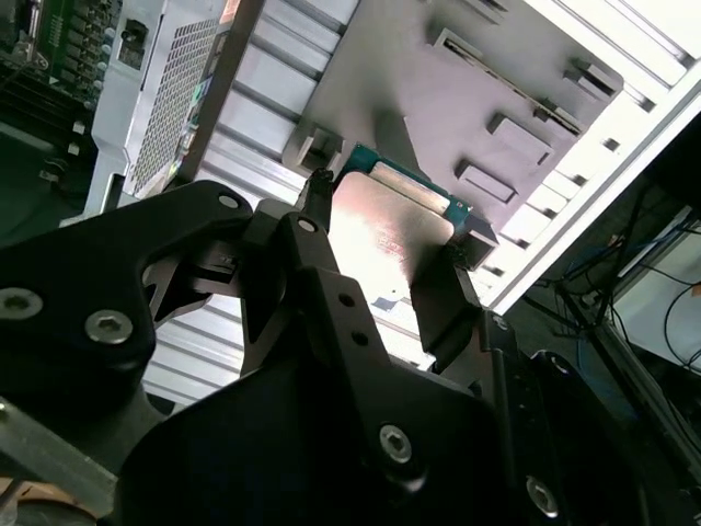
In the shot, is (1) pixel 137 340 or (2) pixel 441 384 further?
(2) pixel 441 384

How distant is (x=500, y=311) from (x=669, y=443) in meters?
0.778

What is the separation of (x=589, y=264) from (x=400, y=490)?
1.480 meters

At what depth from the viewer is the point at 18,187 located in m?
0.312

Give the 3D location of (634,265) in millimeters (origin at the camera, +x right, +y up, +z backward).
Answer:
(778, -13, -1171)

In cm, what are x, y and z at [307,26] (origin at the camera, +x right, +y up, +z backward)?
(-3.2, 18.2, -33.6)

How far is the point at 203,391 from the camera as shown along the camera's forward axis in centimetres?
56.6

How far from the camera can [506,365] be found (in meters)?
0.095

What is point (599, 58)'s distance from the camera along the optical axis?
0.339m

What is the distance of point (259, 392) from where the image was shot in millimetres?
68

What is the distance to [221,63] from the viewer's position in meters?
0.336

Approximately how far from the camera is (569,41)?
13.16 inches

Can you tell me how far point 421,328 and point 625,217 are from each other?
147.4 cm

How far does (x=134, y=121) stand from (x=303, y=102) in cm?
18.4

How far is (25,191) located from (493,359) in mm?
353

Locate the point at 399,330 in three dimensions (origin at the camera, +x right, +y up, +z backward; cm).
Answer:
(5.9, -8.1, -50.9)

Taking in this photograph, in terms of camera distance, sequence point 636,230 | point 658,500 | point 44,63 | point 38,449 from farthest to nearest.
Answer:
point 636,230 > point 44,63 > point 658,500 > point 38,449

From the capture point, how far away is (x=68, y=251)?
71 millimetres

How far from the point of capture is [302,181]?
40.7 cm

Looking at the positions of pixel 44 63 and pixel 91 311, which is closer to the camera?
pixel 91 311

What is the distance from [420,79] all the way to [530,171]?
132mm

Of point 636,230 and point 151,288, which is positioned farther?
point 636,230

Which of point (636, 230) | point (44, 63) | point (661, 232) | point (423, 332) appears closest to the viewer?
point (423, 332)
